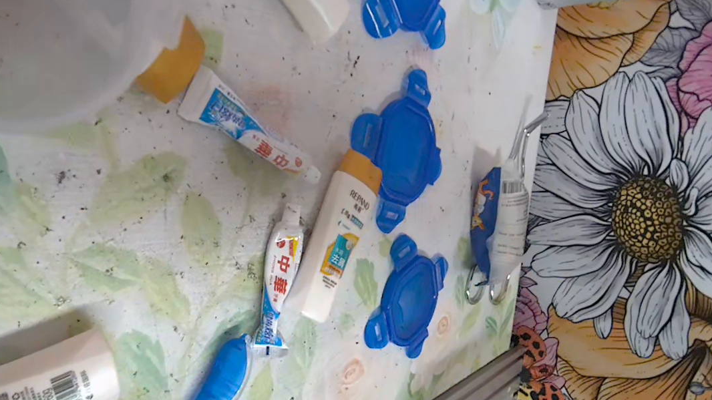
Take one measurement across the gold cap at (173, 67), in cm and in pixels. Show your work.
True size ≈ 3.8 cm
Edges: (152, 95), (199, 35)
Size in the image = sqrt((199 - 152)^2 + (95 - 35)^2) = 76 px
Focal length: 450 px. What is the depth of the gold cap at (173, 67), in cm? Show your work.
Depth = focal length * true size / size in the image = 450 * 3.8 / 76 = 22.5 cm
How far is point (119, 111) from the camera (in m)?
0.222
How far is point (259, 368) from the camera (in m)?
0.318
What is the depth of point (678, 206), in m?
0.548
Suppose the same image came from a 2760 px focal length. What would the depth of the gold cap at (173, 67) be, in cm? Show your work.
Depth = focal length * true size / size in the image = 2760 * 3.8 / 76 = 138.0 cm
